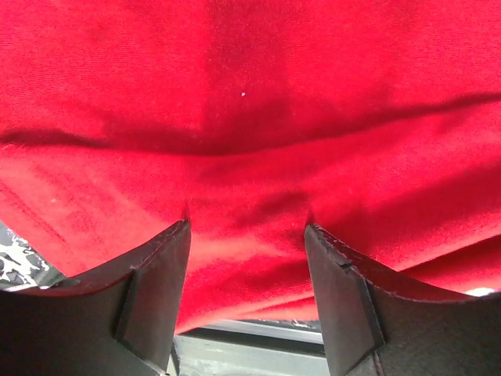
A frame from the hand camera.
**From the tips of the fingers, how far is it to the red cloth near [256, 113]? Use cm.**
Approximately 5.6 cm

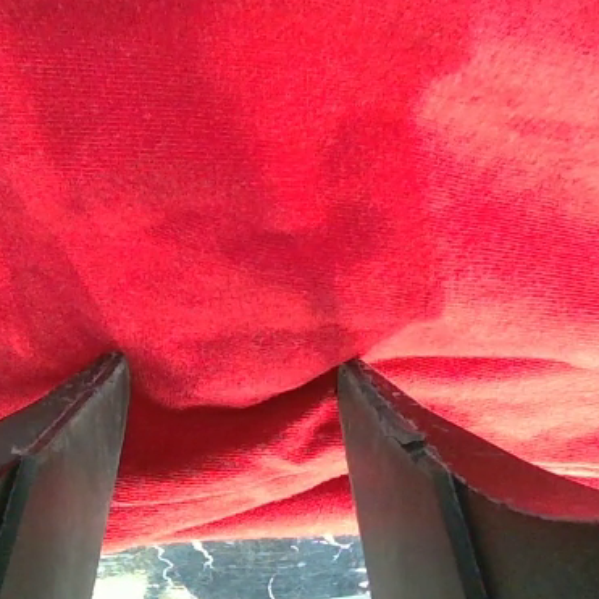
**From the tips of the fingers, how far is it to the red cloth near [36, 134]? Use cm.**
Approximately 7.4 cm

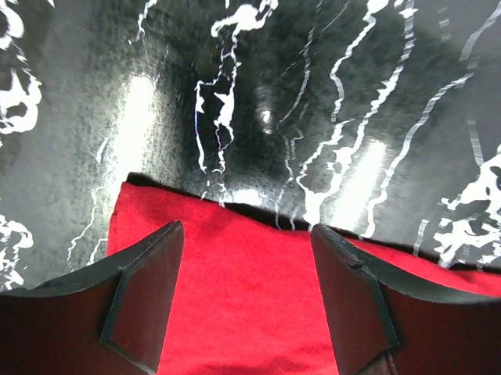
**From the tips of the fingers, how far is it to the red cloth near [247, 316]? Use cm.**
Approximately 8.5 cm

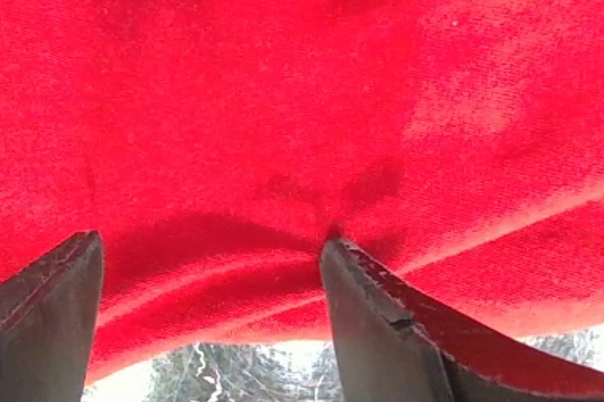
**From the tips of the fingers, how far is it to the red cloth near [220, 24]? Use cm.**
Approximately 5.4 cm

